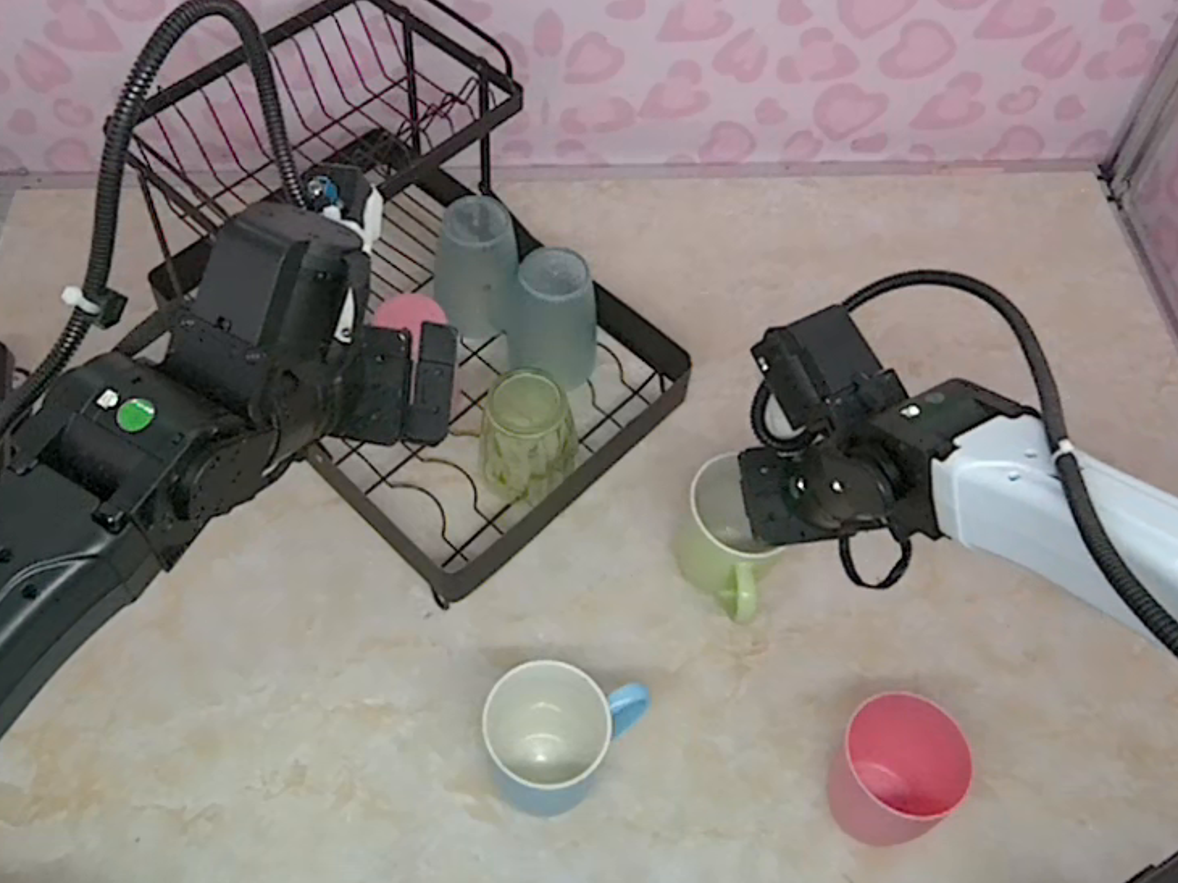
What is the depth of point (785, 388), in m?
0.741
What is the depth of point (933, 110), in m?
1.214
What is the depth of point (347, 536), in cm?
96.2
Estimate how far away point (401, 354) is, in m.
0.647
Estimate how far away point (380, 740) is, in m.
0.873
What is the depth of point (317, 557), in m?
0.967
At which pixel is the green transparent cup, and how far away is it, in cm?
(530, 425), 91.9 cm
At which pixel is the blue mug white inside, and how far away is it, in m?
(549, 725), 0.856 m
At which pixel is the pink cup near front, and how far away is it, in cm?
(902, 767), 84.8 cm
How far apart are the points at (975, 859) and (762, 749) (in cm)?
15.3
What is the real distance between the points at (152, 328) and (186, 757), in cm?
45.7
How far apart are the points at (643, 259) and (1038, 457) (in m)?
0.598
